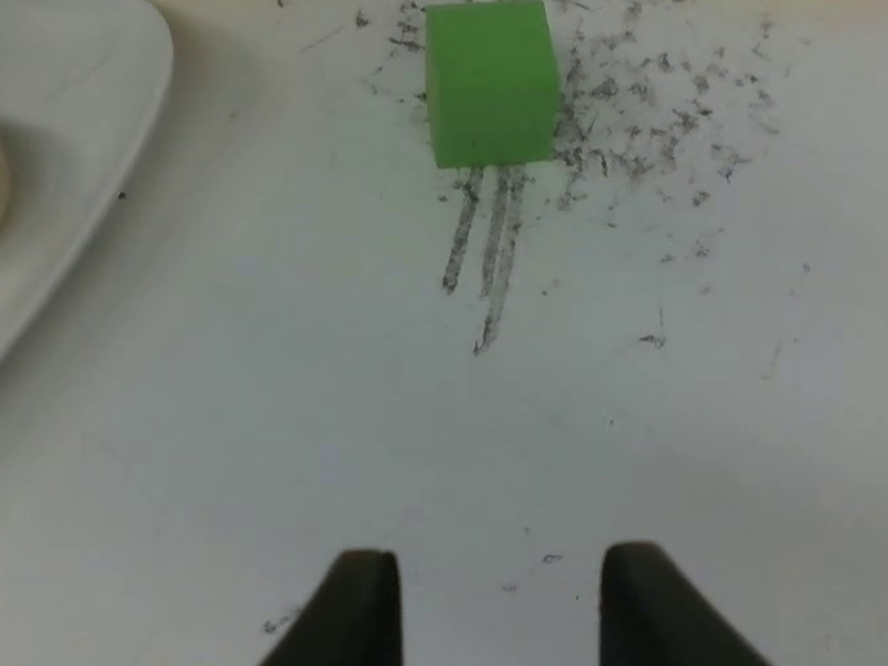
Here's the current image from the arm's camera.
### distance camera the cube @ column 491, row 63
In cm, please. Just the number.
33.3

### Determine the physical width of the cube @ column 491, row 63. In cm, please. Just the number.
3.7

